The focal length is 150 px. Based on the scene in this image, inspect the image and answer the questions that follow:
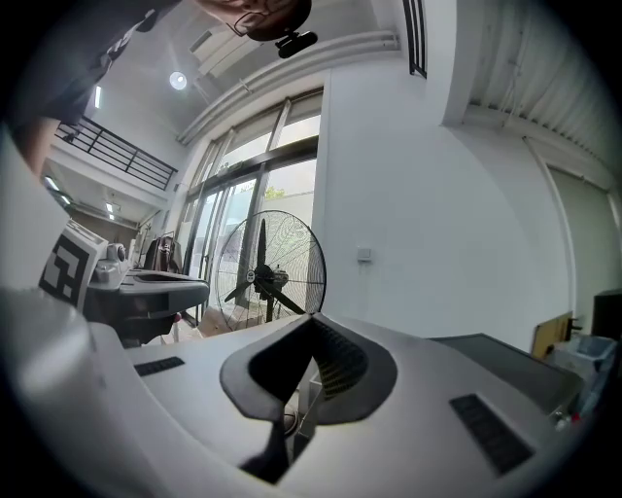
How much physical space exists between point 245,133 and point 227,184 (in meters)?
1.409

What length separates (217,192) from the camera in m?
2.622

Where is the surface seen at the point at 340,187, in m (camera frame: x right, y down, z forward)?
(0.225, -0.476, 1.177)

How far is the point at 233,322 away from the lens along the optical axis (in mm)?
1128

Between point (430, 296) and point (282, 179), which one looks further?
point (282, 179)

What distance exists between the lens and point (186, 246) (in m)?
2.614

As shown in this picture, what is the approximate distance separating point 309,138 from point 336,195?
4.067 feet

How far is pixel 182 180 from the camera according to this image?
296.4cm

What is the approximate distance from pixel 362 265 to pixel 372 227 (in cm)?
28.1

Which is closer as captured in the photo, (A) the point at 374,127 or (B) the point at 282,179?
(A) the point at 374,127

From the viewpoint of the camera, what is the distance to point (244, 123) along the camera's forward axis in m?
2.910

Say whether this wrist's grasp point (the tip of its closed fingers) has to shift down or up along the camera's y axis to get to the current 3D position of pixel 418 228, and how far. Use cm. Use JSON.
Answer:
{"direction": "up", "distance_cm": 16.3}

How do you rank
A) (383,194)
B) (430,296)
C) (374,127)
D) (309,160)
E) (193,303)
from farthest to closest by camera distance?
(309,160), (374,127), (383,194), (430,296), (193,303)

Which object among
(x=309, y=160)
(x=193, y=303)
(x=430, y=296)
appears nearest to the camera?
(x=193, y=303)

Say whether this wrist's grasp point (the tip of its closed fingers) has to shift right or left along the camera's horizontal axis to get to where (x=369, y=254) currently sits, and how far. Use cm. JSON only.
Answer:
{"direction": "right", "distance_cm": 39.2}

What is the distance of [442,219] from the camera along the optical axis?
2.697 feet

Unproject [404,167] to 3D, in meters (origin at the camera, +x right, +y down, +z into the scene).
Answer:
(0.730, -0.613, 0.995)

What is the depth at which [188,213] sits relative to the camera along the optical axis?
2.952 metres

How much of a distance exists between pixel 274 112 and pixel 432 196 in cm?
349.4

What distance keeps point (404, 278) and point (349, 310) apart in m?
0.426

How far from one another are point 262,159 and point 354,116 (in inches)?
58.25

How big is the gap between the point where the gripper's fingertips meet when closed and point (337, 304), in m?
0.970

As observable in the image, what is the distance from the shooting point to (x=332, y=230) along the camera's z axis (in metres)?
1.120

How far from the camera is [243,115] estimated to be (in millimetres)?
2676

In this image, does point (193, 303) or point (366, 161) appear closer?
point (193, 303)

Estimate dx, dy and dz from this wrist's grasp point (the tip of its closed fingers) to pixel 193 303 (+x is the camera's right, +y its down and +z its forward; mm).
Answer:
(-129, 15, 27)

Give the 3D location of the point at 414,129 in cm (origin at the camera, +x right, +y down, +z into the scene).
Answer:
(95.1, -108.0, 101.8)
